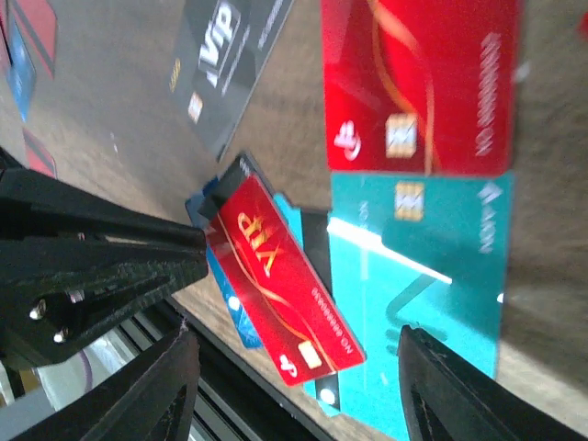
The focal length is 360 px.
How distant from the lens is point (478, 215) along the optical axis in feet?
0.31

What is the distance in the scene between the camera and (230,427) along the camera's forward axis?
213 mm

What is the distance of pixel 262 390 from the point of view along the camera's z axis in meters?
0.19

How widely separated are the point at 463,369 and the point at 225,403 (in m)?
0.18

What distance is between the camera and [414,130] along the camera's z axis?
3.93 inches

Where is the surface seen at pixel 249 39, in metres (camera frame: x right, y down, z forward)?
(-0.016, -0.068, 0.134)

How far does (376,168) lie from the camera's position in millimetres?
111

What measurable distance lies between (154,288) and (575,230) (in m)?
0.15

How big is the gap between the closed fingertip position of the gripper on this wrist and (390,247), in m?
0.04

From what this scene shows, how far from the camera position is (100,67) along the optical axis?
22.2 centimetres

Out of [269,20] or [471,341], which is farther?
[269,20]

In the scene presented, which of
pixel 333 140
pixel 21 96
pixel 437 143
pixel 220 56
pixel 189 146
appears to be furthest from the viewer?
pixel 21 96

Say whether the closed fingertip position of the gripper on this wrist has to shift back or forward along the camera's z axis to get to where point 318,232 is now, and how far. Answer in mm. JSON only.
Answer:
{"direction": "forward", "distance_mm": 38}

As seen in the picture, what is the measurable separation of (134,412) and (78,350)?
0.359 ft

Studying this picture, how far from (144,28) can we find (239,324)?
0.16 metres

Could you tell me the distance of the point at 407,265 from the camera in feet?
0.37

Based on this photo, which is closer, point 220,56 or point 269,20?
point 269,20

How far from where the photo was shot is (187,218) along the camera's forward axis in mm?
196

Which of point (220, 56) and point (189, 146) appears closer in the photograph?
point (220, 56)

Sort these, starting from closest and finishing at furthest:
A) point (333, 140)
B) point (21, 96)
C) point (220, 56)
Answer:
point (333, 140)
point (220, 56)
point (21, 96)

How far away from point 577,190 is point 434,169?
32 millimetres

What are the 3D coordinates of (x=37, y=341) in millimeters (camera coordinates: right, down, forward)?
(-98, 47, 137)

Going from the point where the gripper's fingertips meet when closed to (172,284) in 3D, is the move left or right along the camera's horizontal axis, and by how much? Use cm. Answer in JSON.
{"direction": "left", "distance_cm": 5.3}

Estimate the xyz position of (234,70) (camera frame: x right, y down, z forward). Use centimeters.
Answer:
(-2.3, -6.0, 14.3)

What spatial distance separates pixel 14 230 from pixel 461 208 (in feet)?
0.53

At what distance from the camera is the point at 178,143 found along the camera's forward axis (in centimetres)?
18.3

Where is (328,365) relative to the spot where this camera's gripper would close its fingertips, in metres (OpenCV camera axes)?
(0.013, 0.024, 0.050)
